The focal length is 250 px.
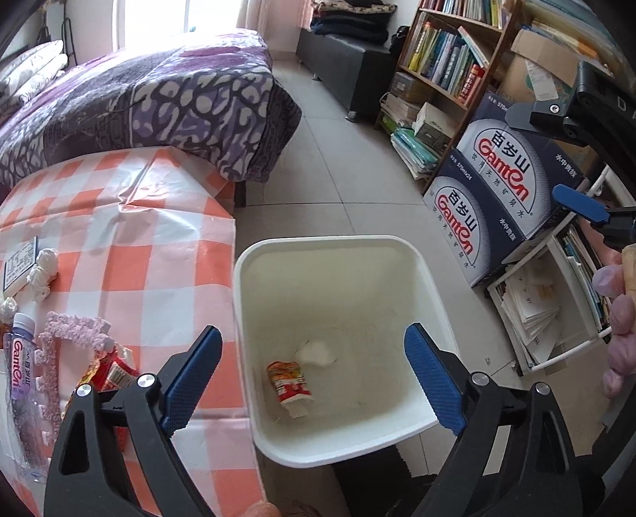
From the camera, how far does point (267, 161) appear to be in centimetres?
50.1

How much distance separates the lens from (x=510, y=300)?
55.0 centimetres

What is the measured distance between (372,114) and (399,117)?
0.744ft

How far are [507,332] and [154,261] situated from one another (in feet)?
2.860

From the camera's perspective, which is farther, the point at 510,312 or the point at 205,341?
the point at 510,312

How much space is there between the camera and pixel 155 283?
0.211m

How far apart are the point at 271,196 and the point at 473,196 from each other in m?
0.582

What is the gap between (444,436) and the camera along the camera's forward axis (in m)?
0.404

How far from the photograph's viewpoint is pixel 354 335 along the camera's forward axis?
0.429m

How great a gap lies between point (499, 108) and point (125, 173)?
0.845 metres

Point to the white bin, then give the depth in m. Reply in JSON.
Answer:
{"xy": [399, 253], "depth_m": 0.312}

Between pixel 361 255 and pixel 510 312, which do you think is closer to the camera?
pixel 361 255

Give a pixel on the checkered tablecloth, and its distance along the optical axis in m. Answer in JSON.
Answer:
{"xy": [127, 253], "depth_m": 0.219}

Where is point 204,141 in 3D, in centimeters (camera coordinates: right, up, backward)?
(-20.9, 21.8, -39.3)

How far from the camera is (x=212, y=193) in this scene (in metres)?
0.453

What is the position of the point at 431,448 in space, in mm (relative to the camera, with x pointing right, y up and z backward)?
(250, -413, -385)

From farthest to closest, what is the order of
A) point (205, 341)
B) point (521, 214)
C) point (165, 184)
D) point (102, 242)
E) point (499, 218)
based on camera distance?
point (499, 218) → point (521, 214) → point (165, 184) → point (102, 242) → point (205, 341)

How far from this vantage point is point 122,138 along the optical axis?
33.3 cm

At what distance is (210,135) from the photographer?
386mm
